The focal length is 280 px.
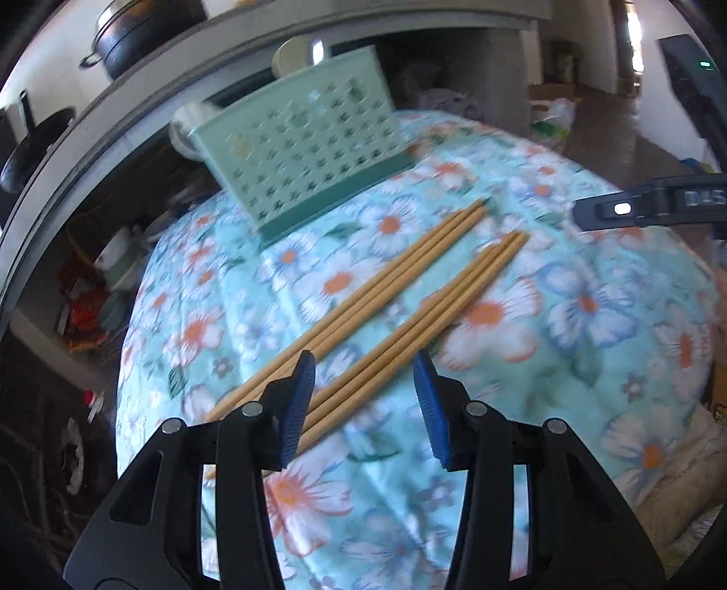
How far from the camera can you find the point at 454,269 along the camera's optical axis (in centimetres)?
17.4

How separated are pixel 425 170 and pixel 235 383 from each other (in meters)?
0.251

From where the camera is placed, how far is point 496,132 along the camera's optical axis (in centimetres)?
31.9

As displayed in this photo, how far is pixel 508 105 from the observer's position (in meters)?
0.525

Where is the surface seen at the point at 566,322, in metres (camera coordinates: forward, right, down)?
(0.126, 0.112, 0.019)

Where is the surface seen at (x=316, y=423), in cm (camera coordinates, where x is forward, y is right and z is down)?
(12.9, -2.5, 6.9)

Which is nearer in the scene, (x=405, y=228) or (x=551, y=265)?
(x=551, y=265)

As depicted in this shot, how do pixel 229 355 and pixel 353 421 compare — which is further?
pixel 229 355

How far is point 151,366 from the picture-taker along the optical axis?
0.186 metres

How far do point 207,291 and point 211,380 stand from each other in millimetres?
102

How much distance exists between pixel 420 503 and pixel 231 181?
10.71 inches

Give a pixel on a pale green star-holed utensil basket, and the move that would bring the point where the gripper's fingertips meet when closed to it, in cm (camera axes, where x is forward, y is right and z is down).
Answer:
[299,159], offset (10.3, -6.0, -15.5)

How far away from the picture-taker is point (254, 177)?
0.227 m

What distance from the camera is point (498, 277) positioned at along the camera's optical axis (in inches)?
6.26

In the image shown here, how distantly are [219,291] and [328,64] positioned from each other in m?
0.228

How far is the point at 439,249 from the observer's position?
0.601 feet

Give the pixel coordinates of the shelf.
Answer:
(105, 272)

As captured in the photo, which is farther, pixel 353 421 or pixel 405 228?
pixel 405 228

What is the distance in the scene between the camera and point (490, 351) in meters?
0.131
